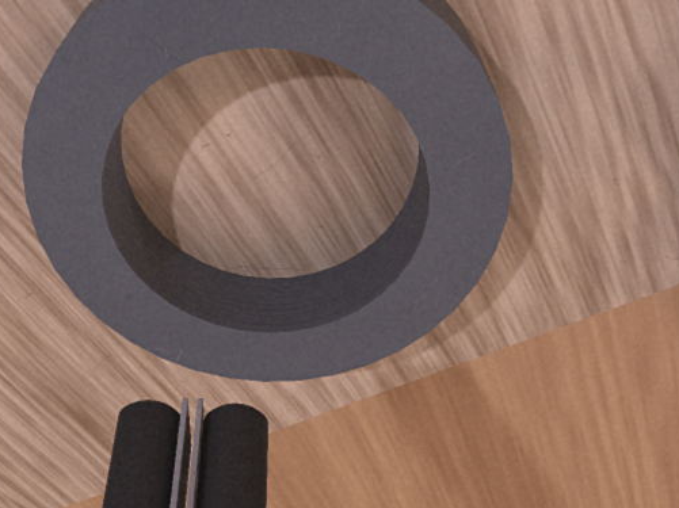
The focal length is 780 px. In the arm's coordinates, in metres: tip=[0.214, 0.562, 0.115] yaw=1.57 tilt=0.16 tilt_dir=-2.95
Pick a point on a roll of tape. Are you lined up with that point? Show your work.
Roll of tape: at (254, 309)
Going straight down, the gripper lands at: (235, 159)
Gap right in the image ≈ 0.007 m
Gap up in the image ≈ -0.037 m
Image right, in the arm's axes = (cos(yaw), sin(yaw)) = (cos(1.57), sin(1.57)) = (0.001, 1.000)
Image up, in the arm's axes = (-sin(yaw), cos(yaw)) = (-1.000, 0.001)
Move = gap right · image right + gap up · image up = 0.007 · (0.001, 1.000) + (-0.037) · (-1.000, 0.001) = (0.037, 0.007) m
Target = tip + move = (0.214, 0.562) + (0.037, 0.007) = (0.251, 0.569) m
Length of the move = √(0.037² + 0.007²) = 0.038 m
Lined up (within 0.02 m)? 0.038 ≥ 0.02, so no
